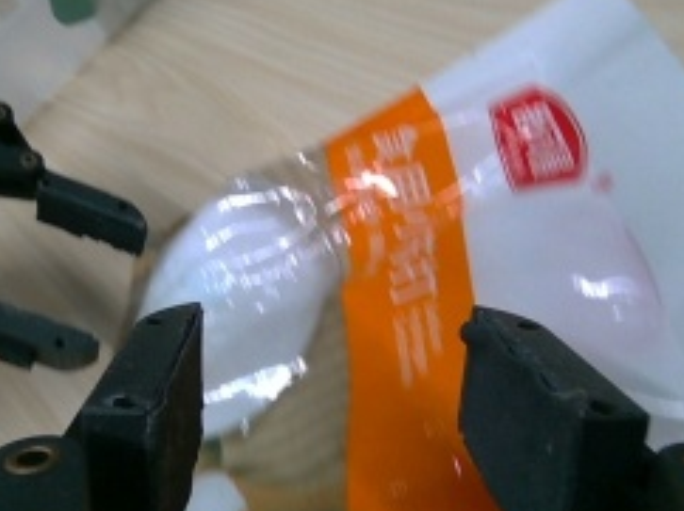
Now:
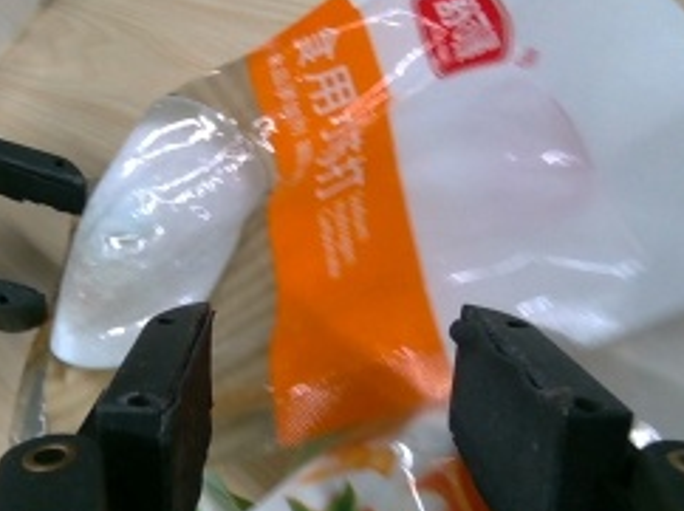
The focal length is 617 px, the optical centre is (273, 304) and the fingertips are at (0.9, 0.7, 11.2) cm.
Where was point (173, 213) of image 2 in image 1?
[245, 290]
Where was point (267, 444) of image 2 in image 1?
out of view
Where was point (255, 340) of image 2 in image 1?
[332, 442]
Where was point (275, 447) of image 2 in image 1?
out of view
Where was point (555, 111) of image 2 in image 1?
[628, 242]
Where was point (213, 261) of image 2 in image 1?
[287, 347]
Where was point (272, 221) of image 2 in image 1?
[347, 317]
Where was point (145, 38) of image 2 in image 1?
[209, 90]
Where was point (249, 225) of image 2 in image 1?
[324, 318]
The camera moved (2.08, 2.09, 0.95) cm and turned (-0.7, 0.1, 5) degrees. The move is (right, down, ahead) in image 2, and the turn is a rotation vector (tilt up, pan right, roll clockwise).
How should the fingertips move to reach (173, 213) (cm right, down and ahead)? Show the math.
Match in image 1: (245, 290)
Lens distortion: small
Corrected for the turn = (245, 290) rotated by (0.7, -0.1, -5) degrees = (242, 285)
Parallax in y = 285 - 213 = 72 px
Pixels from centre = 285 - 304 = -19 px
Depth = (focal length * move down - pixels from centre * move ahead) / parallax = (617 * 2.09 - (-19) * 0.95) / 72 = (1289.53 - (-18.05)) / 72 = 1307.58 / 72 = 18.2 cm
Right of the camera = (x - centre x) * depth / focal length = (173 - 273) * 18.2 / 617 = -2.9 cm
Down from the camera = (y - centre y) * depth / focal length = (213 - 304) * 18.2 / 617 = -2.7 cm
From the fingertips = (right, down, depth) - fingertips = (-2.9, -2.7, 18.2) - (0.9, 0.7, 11.2) = (-3.8, -3.4, 7.0) cm
If I closed now, would that point be between the fingertips? no
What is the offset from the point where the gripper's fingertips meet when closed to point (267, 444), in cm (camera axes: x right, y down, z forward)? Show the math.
Match in image 1: out of view, so can't triangulate
Depth by eye ~ 12.2 cm
Right of the camera = (x - centre x) * depth / focal length = (267 - 273) * 12.2 / 617 = -0.1 cm
Down from the camera = (y - centre y) * depth / focal length = (444 - 304) * 12.2 / 617 = 2.8 cm
From the fingertips = (right, down, depth) - fingertips = (-0.1, 2.8, 12.2) - (0.9, 0.7, 11.2) = (-1.0, 2.1, 1.0) cm
If I closed now, would that point be between the fingertips? no
